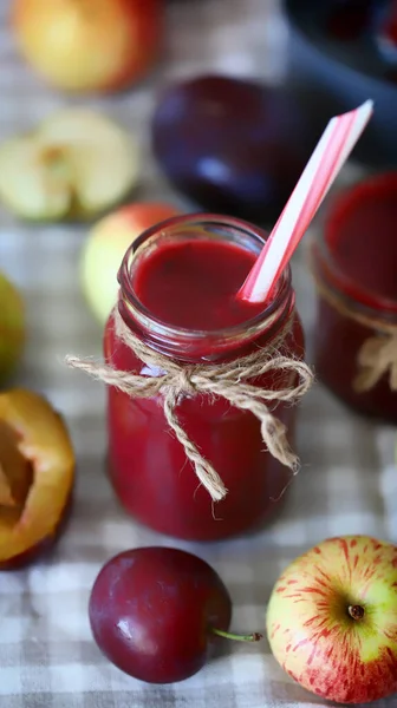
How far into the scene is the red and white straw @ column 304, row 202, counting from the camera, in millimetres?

Roughly 453 mm.

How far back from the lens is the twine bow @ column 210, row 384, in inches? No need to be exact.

I'd say 19 in.

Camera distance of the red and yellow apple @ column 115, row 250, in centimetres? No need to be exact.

Approximately 58 cm.

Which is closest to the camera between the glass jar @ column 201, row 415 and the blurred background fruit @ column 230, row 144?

Should be the glass jar.

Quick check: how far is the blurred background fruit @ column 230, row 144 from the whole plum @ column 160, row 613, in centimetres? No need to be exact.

21 cm

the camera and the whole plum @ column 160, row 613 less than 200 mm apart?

no

